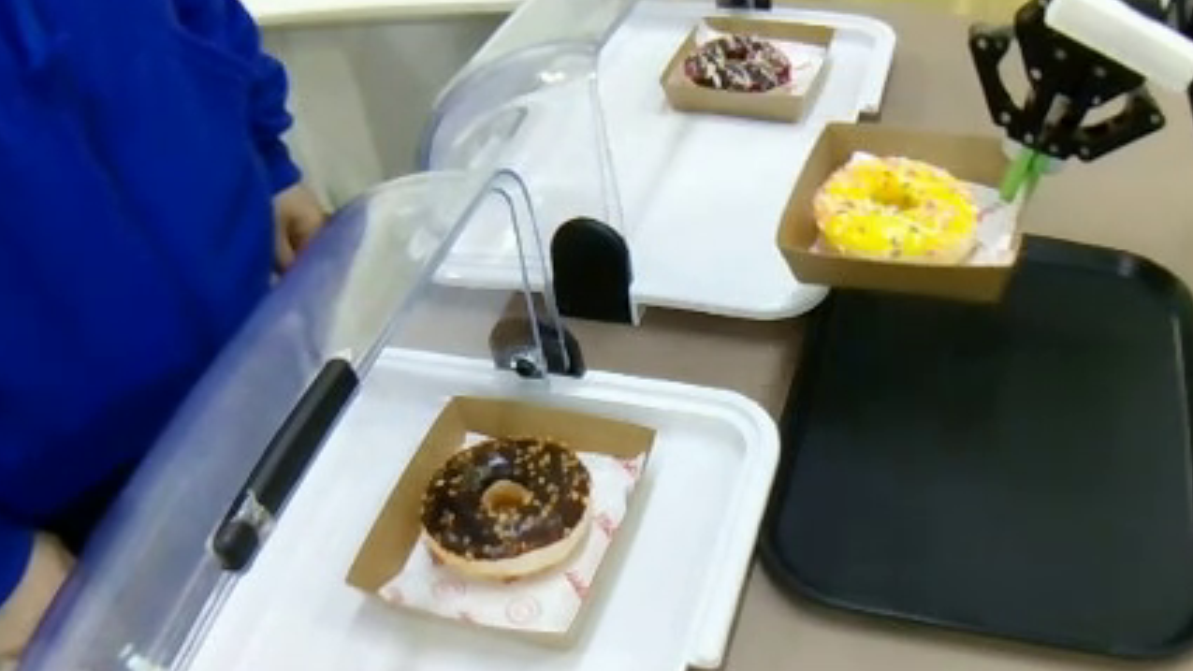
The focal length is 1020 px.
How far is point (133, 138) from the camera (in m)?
0.55
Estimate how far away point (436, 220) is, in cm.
45.2
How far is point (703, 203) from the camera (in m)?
0.75
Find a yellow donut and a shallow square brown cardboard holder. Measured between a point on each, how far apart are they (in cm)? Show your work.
Yellow donut: pixel (885, 206), depth ≈ 56.7 cm
Shallow square brown cardboard holder: pixel (972, 158), depth ≈ 62.4 cm
Gap in the image plane ≈ 8.6 cm
Depth gap = 62.4 - 56.7 = 5.7 cm
Distance = √(gap in the image plane² + depth gap²) = √(8.6² + 5.7²) = 10.3 cm
